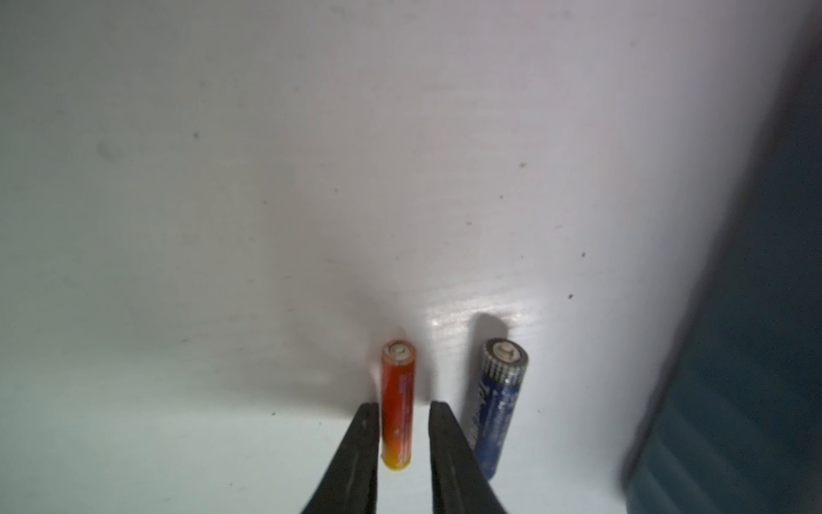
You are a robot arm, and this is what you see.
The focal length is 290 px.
- What's the overall length of the orange-red battery at (398, 401)? Roughly is fine. Use a full sentence.
- Lengthwise, the orange-red battery at (398, 401) comes in at around 4 cm.
- Please give distance of the orange-red battery at (398, 401) from the dark blue battery at (498, 401). Roughly is fine. Use a full sentence.
- The real-world distance between the orange-red battery at (398, 401) and the dark blue battery at (498, 401) is approximately 3 cm.
- How far off is the orange-red battery at (398, 401) from whoever took this picture? Roughly is fine. Tell me briefly.
- The orange-red battery at (398, 401) sits 9 cm from the camera.
